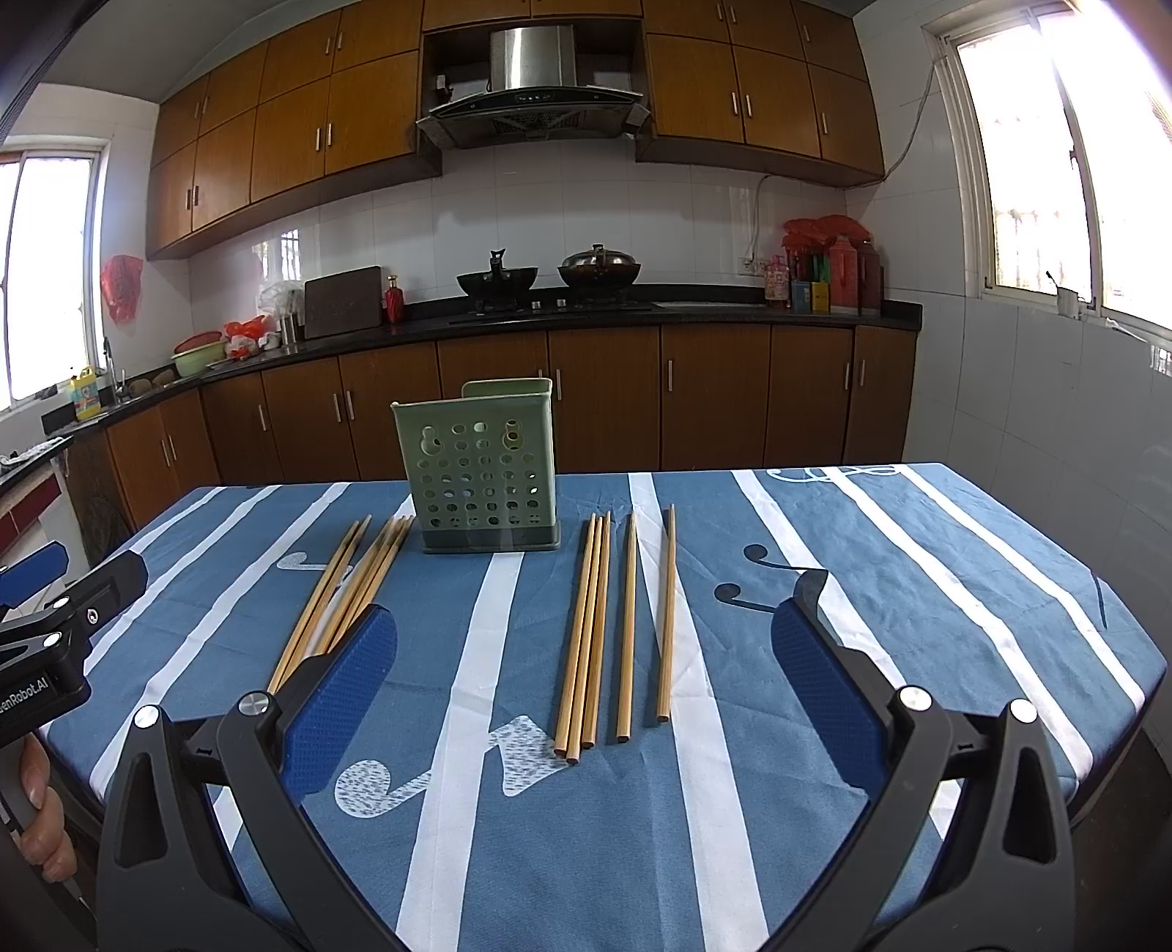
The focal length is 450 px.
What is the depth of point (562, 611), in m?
0.33
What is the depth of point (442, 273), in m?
1.85
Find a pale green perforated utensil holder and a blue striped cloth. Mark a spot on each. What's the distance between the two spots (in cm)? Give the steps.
Pale green perforated utensil holder: at (477, 454), depth ~ 36.8 cm
Blue striped cloth: at (689, 834), depth ~ 16.1 cm
Gap across the image ~ 23.4 cm
Depth gap = 36.8 - 16.1 = 20.7 cm
Distance = sqrt(gap across the image**2 + depth gap**2) = sqrt(23.4**2 + 20.7**2) = 31.2 cm
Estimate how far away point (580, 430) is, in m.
1.59
